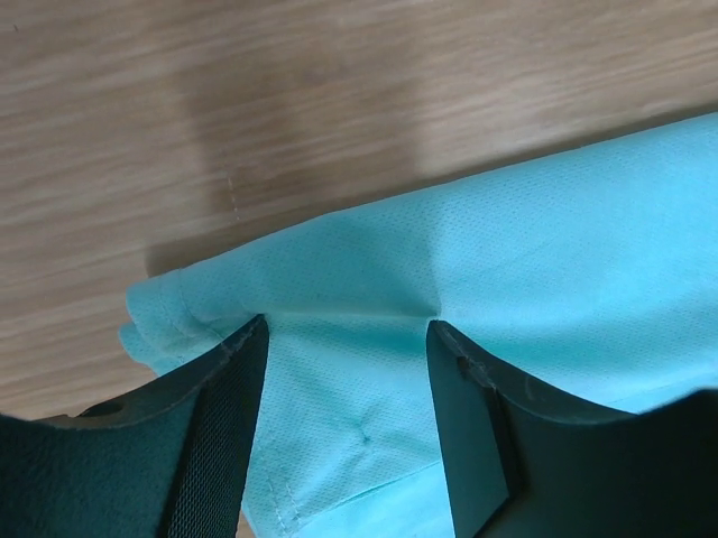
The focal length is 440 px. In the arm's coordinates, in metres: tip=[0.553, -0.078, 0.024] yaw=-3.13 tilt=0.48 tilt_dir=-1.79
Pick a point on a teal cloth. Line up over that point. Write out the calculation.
Teal cloth: at (572, 260)
Where the gripper would land: (350, 325)
Error right in the image ≈ 0.074 m
Error up in the image ≈ 0.022 m
Image right, in the arm's axes = (cos(yaw), sin(yaw)) = (cos(-3.13), sin(-3.13)) = (-1.000, -0.012)
Image up, in the arm's axes = (-sin(yaw), cos(yaw)) = (0.012, -1.000)
Move = error right × image right + error up × image up = 0.074 × (-1.000, -0.012) + 0.022 × (0.012, -1.000) = (-0.074, -0.023) m
New position = tip + move = (0.553, -0.078) + (-0.074, -0.023) = (0.479, -0.101) m
Length of the move = √((-0.074)² + (-0.023)²) = 0.077 m
Lined up to begin with (within 0.02 m)? 0.077 ≥ 0.02, so no
